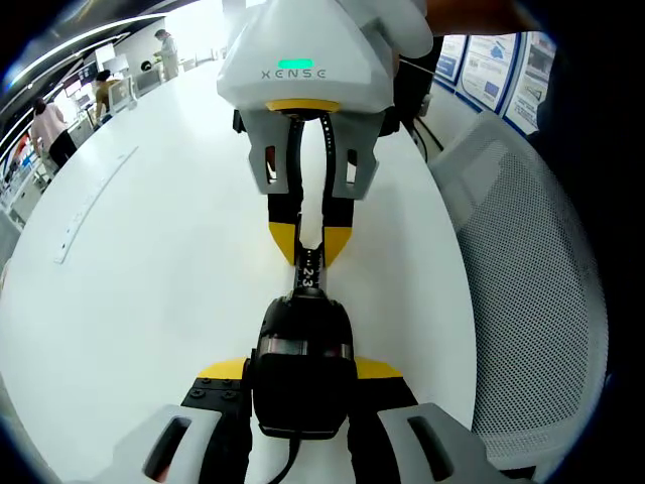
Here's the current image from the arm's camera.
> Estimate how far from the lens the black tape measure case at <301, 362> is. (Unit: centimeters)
7.6 centimetres.
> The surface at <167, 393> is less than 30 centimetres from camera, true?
Yes.
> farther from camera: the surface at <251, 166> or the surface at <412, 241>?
The surface at <412, 241>.
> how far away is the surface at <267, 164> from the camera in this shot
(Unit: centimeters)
13.6 centimetres.
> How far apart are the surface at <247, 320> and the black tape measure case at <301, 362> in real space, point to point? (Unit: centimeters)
10.3 centimetres.
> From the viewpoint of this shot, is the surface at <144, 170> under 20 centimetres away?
No.
